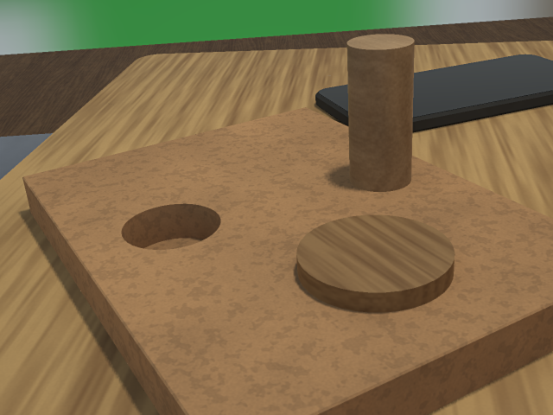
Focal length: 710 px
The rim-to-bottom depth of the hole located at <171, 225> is 1.5 centimeters.
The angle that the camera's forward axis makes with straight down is 64°.
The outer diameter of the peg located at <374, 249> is 4.7 centimeters.
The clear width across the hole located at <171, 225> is 3.5 centimeters.
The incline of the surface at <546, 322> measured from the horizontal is 90°.
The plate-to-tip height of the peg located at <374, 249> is 0.7 centimeters.
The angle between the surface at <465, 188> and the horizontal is 0°.
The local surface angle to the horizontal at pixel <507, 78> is 0°.
